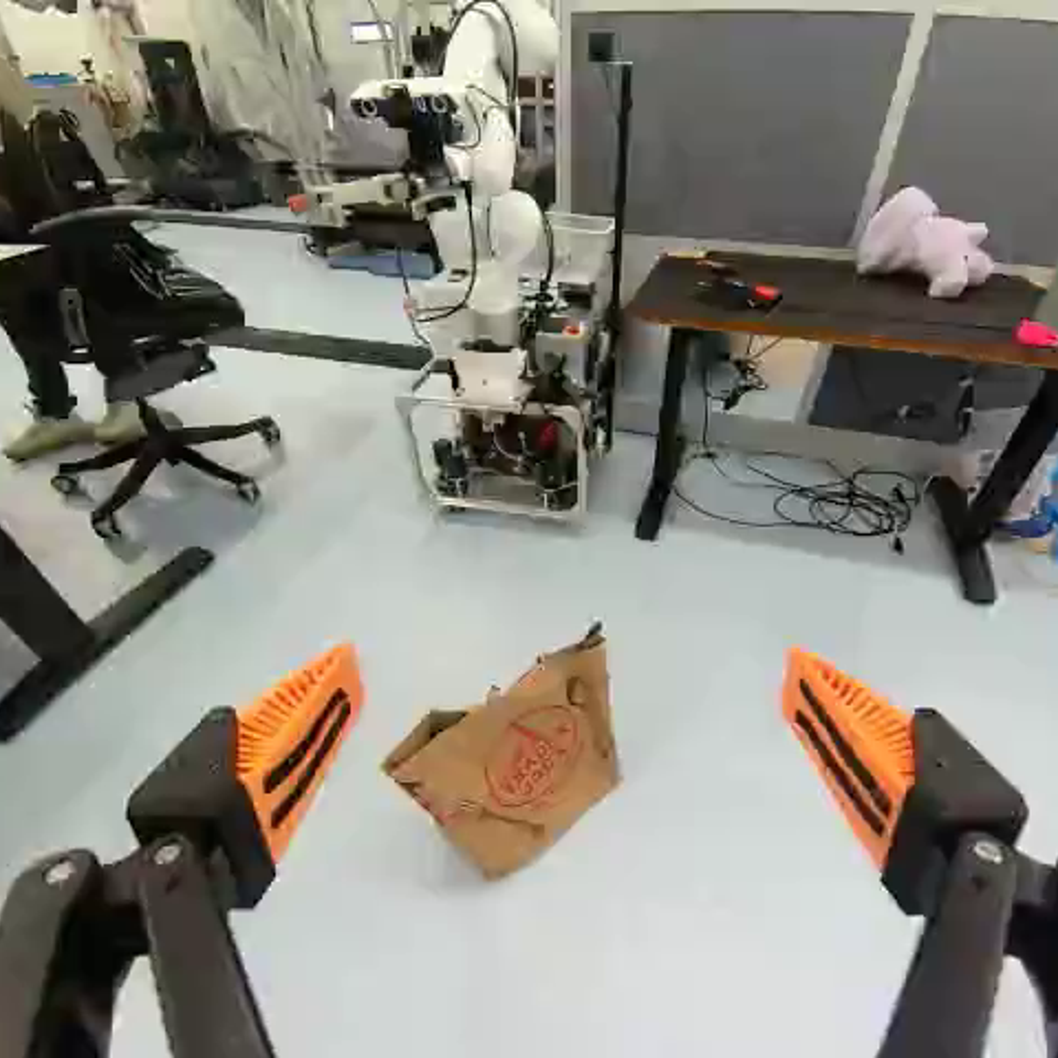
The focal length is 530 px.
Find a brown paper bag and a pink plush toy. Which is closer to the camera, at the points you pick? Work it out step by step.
Brown paper bag: pixel (534, 774), depth ~ 85.6 cm
Pink plush toy: pixel (920, 245), depth ~ 122.4 cm
Comparison: 85.6 < 122.4
Answer: brown paper bag
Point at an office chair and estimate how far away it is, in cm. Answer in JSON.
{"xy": [159, 375], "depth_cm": 136.1}
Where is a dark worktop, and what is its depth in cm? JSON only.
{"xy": [854, 311], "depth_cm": 115.4}
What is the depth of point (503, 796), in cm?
82.1
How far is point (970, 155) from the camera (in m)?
1.269
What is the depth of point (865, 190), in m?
1.375
